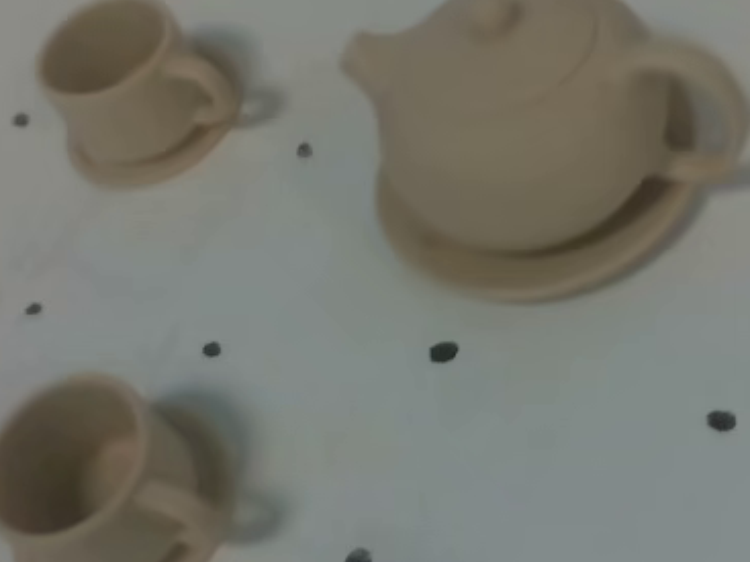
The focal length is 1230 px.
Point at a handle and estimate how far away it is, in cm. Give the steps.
Position in the image: (197, 70)
Opposite edges: (184, 56), (224, 121)
Size in the image = √((224 − 184)² + (121 − 56)²) = 76 px
Actual size ≈ 2.9 cm
Distance = focal length × actual size / size in the image = 1230 × 2.9 / 76 = 46.9 cm
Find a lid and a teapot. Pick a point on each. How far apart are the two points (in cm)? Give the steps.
Lid: pixel (509, 35), depth ≈ 34.9 cm
Teapot: pixel (520, 103), depth ≈ 34.2 cm
Gap across the image ≈ 2.0 cm
Depth gap = 34.9 − 34.2 = 0.7 cm
Total distance = √(gap across the image² + depth gap²) = √(2.0² + 0.7²) = 2.1 cm
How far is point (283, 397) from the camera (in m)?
0.40
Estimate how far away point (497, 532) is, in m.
0.35
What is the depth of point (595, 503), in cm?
34.3
